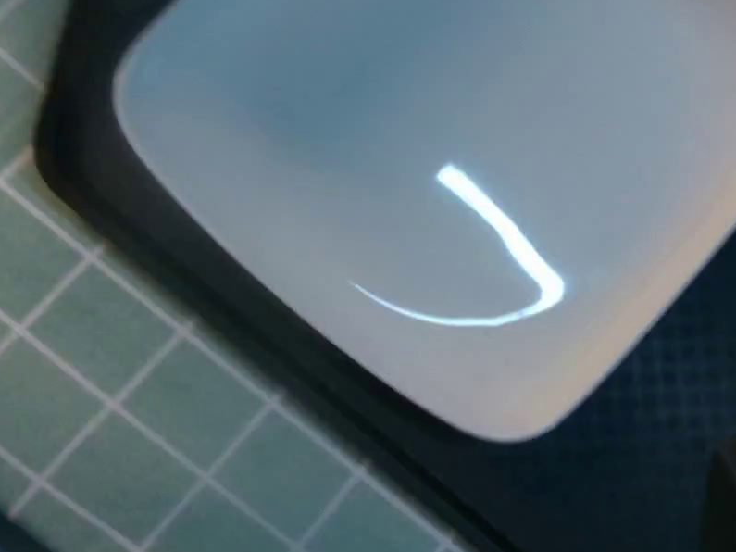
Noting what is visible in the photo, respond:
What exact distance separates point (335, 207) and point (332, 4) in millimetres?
90

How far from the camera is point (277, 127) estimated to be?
0.361 metres

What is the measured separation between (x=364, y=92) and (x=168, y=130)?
0.082 m

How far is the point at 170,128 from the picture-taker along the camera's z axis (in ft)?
1.143

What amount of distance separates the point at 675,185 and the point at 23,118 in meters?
0.279

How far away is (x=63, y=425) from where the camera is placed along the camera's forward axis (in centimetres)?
34.9

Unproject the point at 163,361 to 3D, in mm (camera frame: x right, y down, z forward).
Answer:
(-83, 35, 355)

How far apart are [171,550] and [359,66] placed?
0.215 meters

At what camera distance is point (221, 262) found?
358 mm

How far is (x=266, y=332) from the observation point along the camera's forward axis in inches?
13.95

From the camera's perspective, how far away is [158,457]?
1.148ft

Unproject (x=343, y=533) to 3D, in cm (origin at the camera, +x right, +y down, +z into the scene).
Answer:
(-1.0, 10.6, 35.0)

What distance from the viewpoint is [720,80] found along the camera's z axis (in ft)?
1.212

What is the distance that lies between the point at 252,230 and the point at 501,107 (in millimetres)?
122

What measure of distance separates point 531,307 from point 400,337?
6.0 centimetres

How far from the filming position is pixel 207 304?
35.5cm

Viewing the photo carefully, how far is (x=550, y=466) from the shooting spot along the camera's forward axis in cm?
35.6

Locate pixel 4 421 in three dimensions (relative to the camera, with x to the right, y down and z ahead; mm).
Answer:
(-141, 57, 348)
